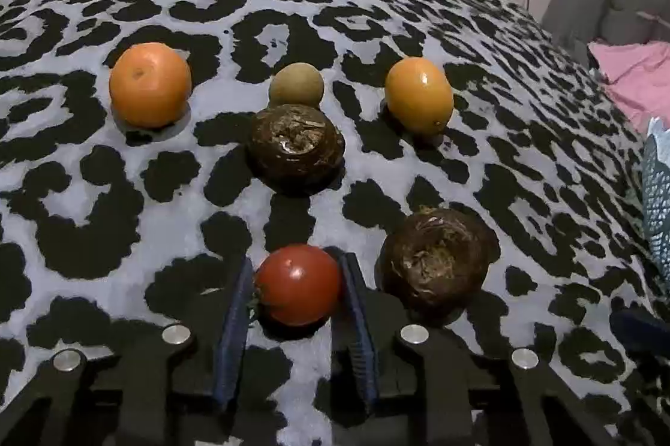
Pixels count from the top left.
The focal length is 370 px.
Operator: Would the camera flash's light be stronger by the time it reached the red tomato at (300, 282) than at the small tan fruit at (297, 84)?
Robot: Yes.
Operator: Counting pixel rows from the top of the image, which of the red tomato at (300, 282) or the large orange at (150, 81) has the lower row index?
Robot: The large orange.
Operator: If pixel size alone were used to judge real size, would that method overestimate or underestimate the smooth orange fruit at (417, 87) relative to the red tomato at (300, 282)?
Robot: Underestimate.
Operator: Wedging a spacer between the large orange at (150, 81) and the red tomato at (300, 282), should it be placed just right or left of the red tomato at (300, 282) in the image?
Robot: Left.
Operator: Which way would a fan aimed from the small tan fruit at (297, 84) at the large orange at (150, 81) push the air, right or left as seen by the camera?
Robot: Left.
